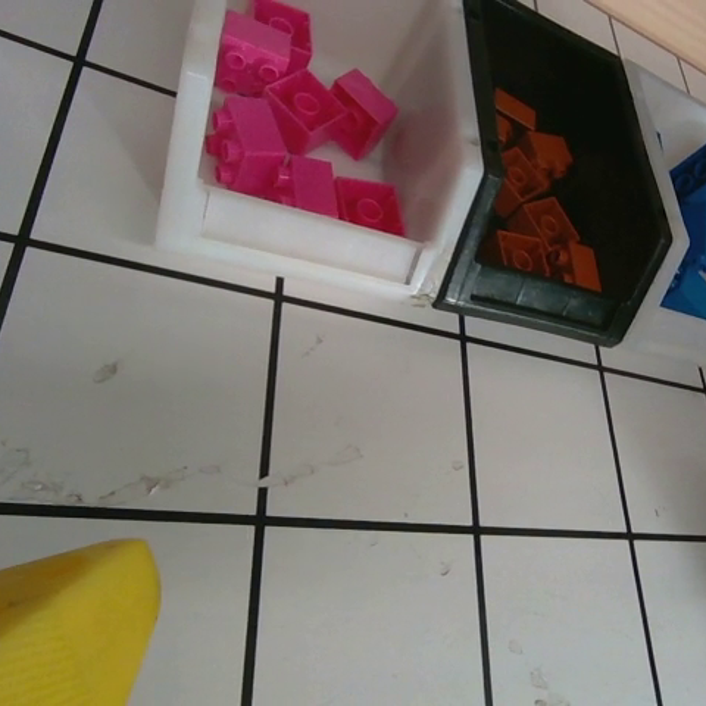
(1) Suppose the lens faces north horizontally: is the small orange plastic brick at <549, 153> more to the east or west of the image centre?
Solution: East.
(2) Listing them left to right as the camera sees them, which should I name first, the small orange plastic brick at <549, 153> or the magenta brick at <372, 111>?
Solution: The magenta brick.
